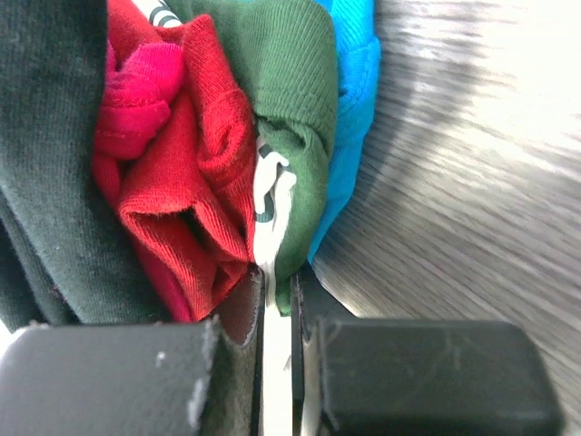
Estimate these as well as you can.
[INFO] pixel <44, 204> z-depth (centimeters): 7.9
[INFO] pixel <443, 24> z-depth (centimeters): 7.2
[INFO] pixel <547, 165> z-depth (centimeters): 6.4
